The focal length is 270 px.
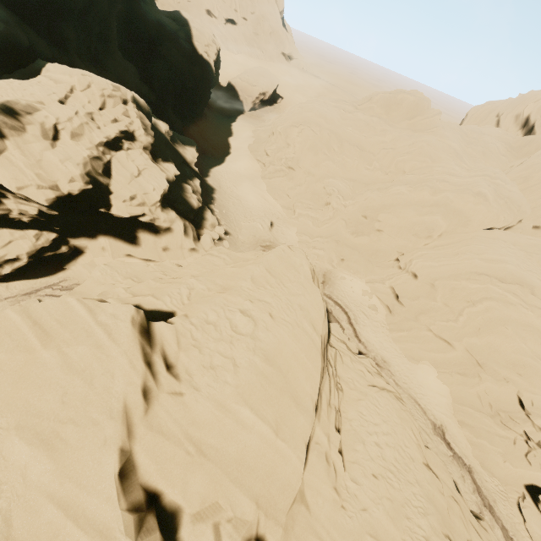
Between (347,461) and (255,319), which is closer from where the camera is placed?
(255,319)

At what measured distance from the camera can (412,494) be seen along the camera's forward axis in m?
11.1

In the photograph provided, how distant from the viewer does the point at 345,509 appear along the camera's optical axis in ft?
31.8

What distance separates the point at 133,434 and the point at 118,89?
23.0 meters

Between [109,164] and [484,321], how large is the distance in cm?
2976

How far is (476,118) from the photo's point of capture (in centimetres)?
4241

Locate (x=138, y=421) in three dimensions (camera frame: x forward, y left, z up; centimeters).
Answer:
(633, 310, -353)

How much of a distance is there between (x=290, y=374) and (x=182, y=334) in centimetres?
381

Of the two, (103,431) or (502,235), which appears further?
(502,235)

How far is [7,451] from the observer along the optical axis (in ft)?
18.2

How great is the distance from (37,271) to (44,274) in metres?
0.45

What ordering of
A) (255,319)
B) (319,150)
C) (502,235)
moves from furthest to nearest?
1. (319,150)
2. (502,235)
3. (255,319)

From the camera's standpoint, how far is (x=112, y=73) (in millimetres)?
30125

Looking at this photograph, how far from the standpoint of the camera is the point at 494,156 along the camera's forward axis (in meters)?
32.8

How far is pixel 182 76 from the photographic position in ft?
124

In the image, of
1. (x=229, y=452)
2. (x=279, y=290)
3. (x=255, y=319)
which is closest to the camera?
(x=229, y=452)

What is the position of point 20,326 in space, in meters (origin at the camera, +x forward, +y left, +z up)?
(6.91, 6.38, -1.44)

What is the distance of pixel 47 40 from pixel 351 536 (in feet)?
125

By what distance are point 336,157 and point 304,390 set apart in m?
30.4

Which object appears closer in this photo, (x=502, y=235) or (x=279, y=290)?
(x=279, y=290)

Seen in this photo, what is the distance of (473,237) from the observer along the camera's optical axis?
24.0 meters

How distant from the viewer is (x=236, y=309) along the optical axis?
9305mm

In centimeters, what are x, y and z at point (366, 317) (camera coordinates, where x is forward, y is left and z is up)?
(2695, -956, -467)
